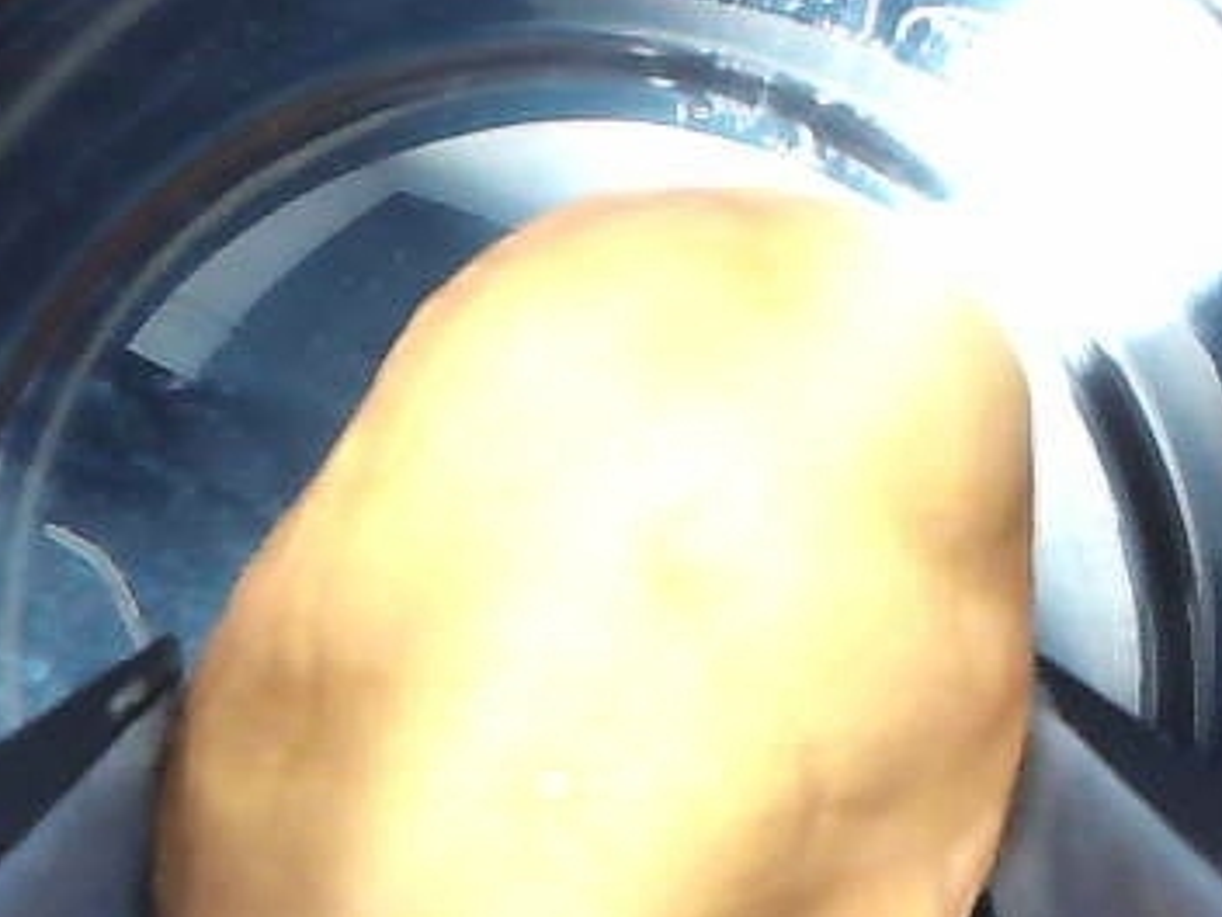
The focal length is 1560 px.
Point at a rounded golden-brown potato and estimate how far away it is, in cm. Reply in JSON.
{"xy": [612, 731], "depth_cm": 9.1}
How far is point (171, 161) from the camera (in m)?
0.171
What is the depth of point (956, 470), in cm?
10.4
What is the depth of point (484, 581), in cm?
9.5
